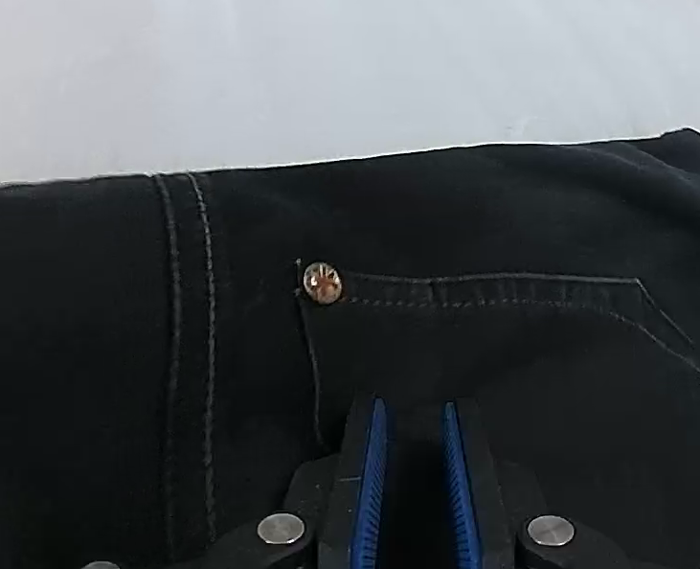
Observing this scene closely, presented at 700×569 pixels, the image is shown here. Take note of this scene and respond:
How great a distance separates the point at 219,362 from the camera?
11.8 centimetres

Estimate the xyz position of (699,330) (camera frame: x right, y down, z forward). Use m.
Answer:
(0.107, 0.014, 0.164)

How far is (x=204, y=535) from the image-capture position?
4.06 inches

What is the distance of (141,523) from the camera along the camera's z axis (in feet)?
0.336

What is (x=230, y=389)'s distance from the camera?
117 mm

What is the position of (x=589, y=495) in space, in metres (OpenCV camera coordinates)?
(0.060, 0.054, 0.137)

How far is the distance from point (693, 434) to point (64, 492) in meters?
0.160

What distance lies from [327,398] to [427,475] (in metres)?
0.027

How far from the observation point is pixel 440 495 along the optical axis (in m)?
0.120

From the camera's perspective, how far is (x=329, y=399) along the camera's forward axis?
123mm

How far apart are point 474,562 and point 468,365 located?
0.073 m

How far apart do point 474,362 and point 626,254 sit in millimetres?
65

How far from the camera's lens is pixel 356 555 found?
0.075 metres

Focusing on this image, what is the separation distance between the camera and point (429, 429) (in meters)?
0.129

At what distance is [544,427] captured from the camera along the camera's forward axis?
14.3 cm

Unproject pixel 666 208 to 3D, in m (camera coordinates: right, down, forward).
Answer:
(0.101, -0.025, 0.175)

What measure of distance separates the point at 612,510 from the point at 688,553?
3.1 cm
